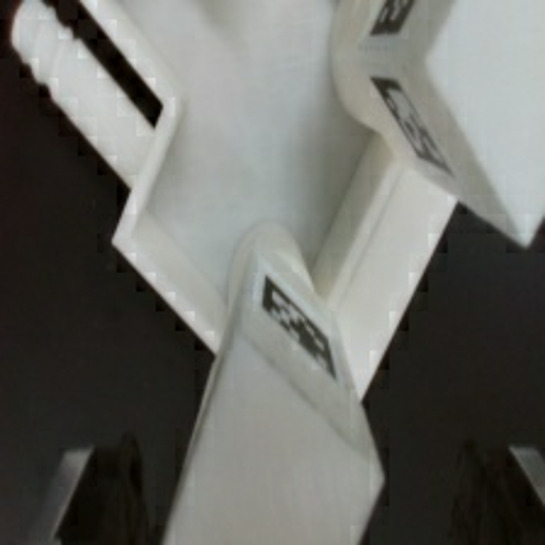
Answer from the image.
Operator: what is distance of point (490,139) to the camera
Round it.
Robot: Approximately 0.07 m
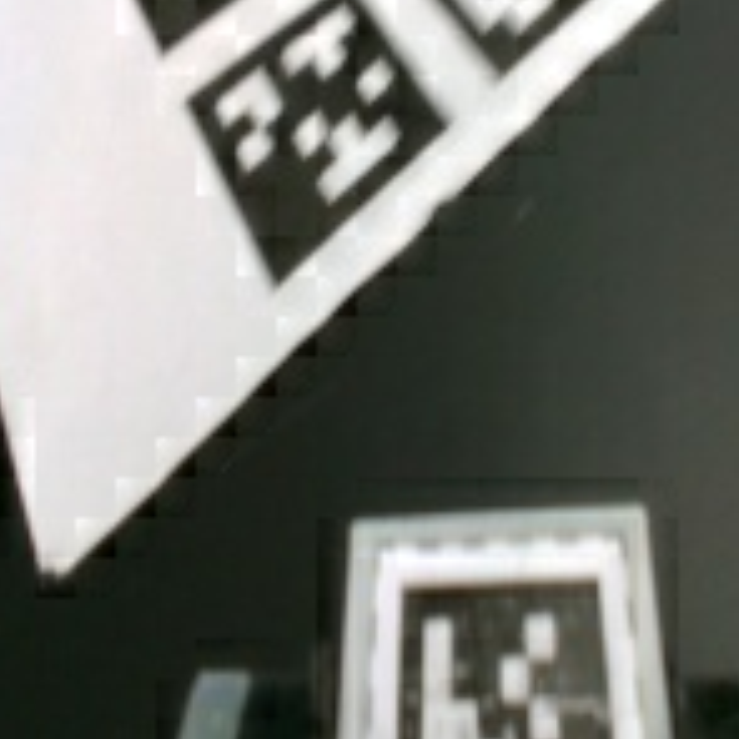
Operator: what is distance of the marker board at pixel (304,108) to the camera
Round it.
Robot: Approximately 0.19 m
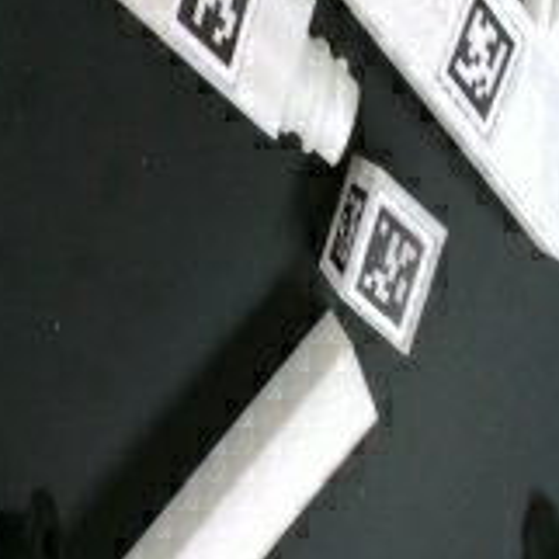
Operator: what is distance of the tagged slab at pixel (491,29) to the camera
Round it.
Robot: Approximately 0.21 m
